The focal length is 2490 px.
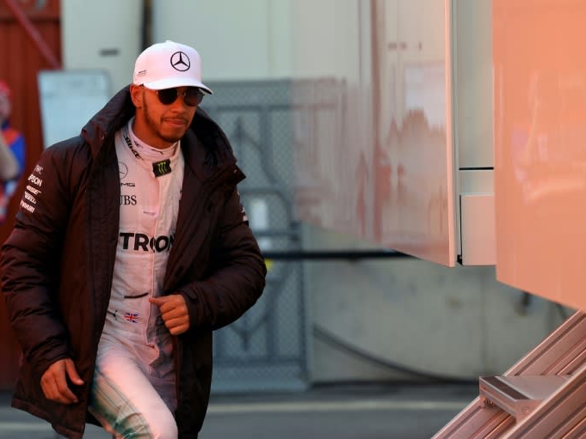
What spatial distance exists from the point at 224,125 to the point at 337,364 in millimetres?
2027

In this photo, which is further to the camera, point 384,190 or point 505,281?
point 384,190

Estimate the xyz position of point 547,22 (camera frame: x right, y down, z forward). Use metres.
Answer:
(0.58, -0.45, 5.63)

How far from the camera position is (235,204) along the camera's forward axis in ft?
27.9

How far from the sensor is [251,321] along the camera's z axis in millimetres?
18327

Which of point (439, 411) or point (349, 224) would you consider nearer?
point (349, 224)

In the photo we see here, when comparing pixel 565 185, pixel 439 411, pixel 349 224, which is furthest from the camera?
pixel 439 411

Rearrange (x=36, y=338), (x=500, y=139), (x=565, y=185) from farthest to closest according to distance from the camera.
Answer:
(x=36, y=338)
(x=500, y=139)
(x=565, y=185)

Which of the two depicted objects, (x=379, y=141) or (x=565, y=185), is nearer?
(x=565, y=185)

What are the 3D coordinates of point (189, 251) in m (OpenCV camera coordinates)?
(-0.33, 0.10, 8.01)

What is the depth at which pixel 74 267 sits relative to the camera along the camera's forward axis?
7907mm

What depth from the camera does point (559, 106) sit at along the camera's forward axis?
5.51 metres

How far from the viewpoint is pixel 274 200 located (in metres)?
18.5

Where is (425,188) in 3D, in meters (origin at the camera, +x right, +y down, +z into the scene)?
(0.41, -0.10, 7.72)

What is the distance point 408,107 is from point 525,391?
3.28 ft

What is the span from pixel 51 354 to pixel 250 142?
1092cm

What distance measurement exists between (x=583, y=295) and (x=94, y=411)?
3.11 m

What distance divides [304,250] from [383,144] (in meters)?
9.51

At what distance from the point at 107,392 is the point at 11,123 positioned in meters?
11.2

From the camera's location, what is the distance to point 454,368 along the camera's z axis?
18757mm

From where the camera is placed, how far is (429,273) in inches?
732

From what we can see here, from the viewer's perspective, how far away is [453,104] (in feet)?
23.9

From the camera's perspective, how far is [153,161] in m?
8.15
